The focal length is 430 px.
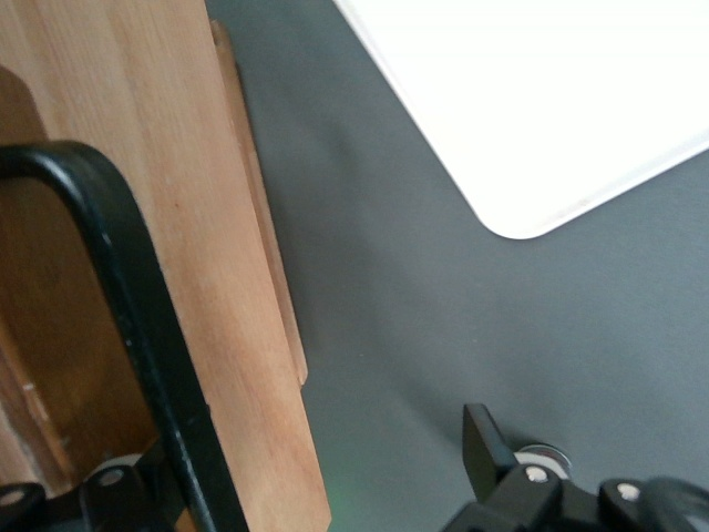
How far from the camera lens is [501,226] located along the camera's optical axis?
0.335 metres

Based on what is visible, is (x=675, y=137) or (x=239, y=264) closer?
(x=239, y=264)

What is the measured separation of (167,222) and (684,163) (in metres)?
0.321

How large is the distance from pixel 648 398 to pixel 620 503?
13.11 inches

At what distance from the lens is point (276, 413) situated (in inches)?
7.86

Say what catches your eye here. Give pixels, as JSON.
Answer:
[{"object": "black wire handle", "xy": [122, 300]}]

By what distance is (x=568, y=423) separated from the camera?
0.385 meters

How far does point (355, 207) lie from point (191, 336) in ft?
0.793

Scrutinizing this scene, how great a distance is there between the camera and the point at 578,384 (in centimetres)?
36.8

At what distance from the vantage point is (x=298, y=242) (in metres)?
0.407

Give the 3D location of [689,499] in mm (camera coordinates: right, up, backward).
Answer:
(68, -48, -88)

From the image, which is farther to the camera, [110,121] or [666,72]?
[666,72]

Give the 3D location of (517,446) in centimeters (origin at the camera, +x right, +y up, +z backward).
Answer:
(15.3, -17.4, -41.1)

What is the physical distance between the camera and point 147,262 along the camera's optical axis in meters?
0.095

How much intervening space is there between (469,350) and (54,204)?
1.126 feet

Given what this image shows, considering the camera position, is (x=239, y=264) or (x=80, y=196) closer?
(x=80, y=196)

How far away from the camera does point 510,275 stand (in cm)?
35.2

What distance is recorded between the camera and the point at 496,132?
0.312 meters
